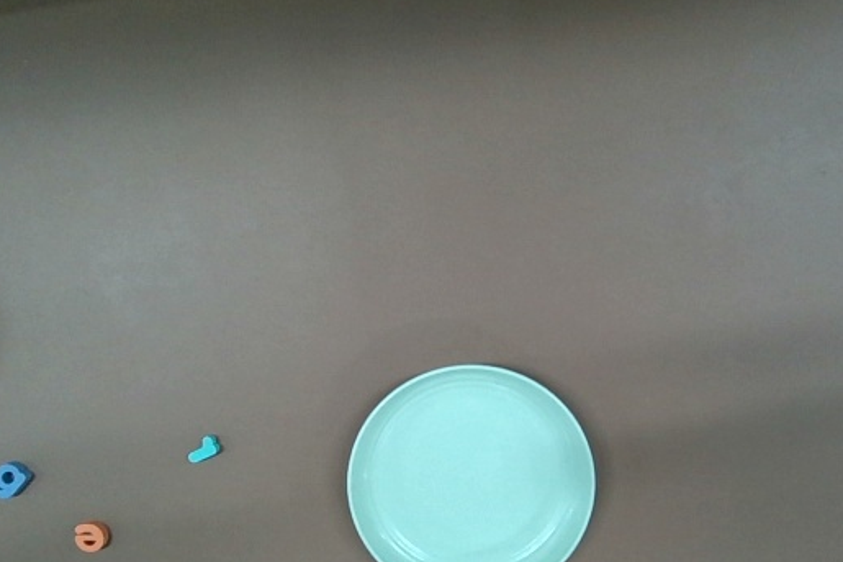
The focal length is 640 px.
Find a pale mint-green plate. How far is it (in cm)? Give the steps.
Pixel: (468, 469)
Edge pixels: (349, 483), (595, 483)
Apparent size = 595 - 349 = 246 px
True size ≈ 19.7 cm
Depth = focal length · true size / apparent size = 640 · 19.7 / 246 = 51.3 cm
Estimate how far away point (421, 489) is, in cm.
52.8
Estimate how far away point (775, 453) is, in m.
0.523
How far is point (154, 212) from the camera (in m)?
0.502
